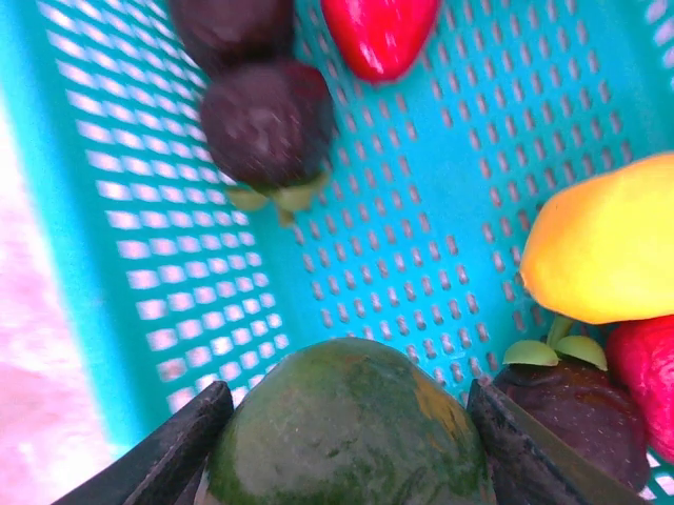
Looking at this photo, what's the depth of the round green fruit near (x=353, y=431)?
1. 12.9 centimetres 2. 7.1 centimetres
Answer: 2
Say how much deeper the point at (x=630, y=89) sits than the point at (x=588, y=427).
1. 2.3 centimetres 2. 3.9 centimetres
Answer: 2
quick q: the point at (x=441, y=103) farther from cam than the point at (x=374, y=468)?
1. No 2. Yes
Answer: 2
How far into the scene is the point at (x=524, y=205), counting from the camera?
1. 2.9 centimetres 2. 19.7 centimetres 3. 5.4 centimetres 4. 10.3 centimetres
Answer: 2
please estimate depth for the point at (x=165, y=484)
1. 10.6 centimetres 2. 3.6 centimetres 3. 6.2 centimetres 4. 18.1 centimetres
Answer: 3
Where along the depth axis is the point at (x=352, y=411), counting from the camera?
1. 3.6 centimetres 2. 5.1 centimetres 3. 7.3 centimetres
Answer: 3
